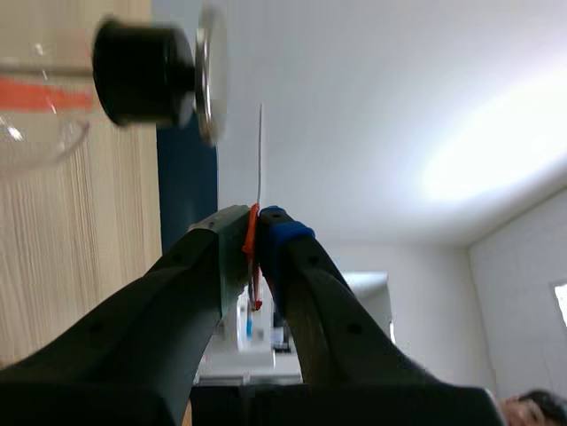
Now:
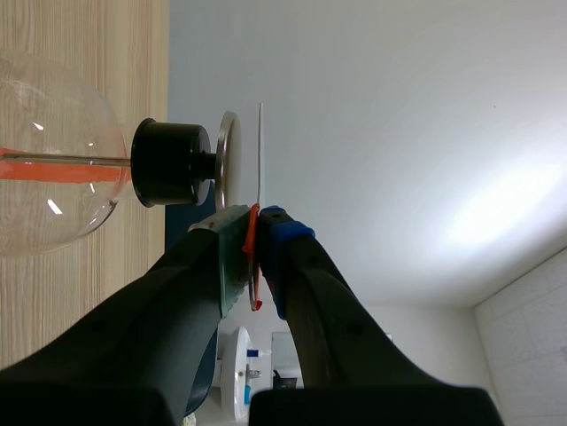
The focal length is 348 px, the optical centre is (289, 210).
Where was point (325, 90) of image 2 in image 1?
[326, 17]
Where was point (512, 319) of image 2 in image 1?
[505, 257]
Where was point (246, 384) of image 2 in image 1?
[248, 319]
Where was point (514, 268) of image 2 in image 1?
[512, 209]
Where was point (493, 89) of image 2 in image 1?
[511, 14]
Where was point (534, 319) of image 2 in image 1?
[527, 257]
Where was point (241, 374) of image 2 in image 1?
[243, 309]
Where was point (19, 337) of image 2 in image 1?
[6, 276]
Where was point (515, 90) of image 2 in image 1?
[534, 16]
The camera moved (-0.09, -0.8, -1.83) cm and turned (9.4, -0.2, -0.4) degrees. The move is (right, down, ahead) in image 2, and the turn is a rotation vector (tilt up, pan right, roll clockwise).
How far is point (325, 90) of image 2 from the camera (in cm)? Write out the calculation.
In image 1: (326, 17)
Lens distortion: small
With the camera's turn undone = (326, 17) rotated by (-9.4, 0.2, 0.4) degrees = (326, 86)
Parallax in y = 86 - 90 = -4 px, too small to triangulate
Estimated depth ~ 107.8 cm
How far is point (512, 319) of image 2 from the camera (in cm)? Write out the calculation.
In image 1: (505, 257)
Lens distortion: small
With the camera's turn undone = (505, 257) rotated by (-9.4, 0.2, 0.4) degrees = (514, 319)
Parallax in x = 514 - 512 = 2 px, too small to triangulate
Estimated depth ~ 224.8 cm
